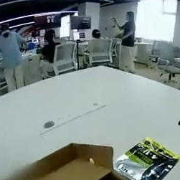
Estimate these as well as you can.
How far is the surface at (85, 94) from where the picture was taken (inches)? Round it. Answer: About 29 in from the camera.
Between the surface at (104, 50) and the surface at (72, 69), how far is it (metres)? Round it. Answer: They're about 0.89 m apart.
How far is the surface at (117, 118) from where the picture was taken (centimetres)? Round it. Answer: Close to 52 cm.
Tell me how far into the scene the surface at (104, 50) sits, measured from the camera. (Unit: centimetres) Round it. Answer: The surface at (104, 50) sits about 324 cm away.
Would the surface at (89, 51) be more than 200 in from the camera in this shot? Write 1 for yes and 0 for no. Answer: 0
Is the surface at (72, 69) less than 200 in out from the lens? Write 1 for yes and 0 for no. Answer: 1
